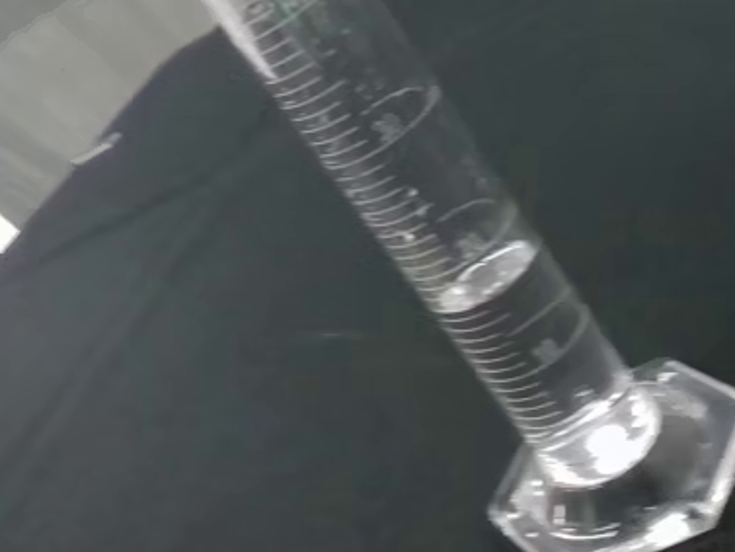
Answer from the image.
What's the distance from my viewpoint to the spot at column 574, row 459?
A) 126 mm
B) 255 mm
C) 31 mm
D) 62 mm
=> B
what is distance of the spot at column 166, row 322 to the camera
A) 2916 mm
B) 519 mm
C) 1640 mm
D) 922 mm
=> B
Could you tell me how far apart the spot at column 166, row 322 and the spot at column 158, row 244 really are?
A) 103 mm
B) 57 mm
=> A
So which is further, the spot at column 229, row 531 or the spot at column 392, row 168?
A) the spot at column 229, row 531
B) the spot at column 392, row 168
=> A
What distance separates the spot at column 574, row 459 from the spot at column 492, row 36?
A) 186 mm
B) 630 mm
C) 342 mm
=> C
